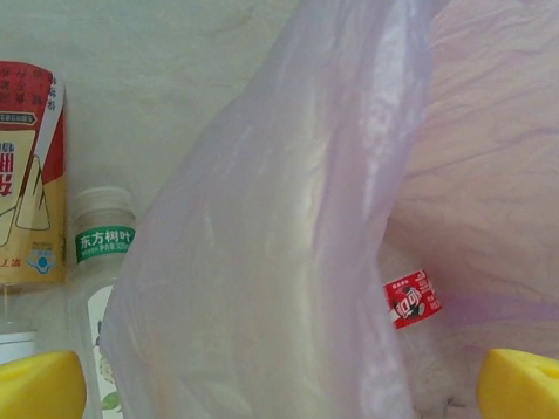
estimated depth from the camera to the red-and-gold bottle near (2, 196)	10 in.
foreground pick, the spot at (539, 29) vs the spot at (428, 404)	The spot at (539, 29).
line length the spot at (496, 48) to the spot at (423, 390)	9 in.
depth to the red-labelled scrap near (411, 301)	13 in.
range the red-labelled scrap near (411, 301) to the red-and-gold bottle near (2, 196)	11 in.
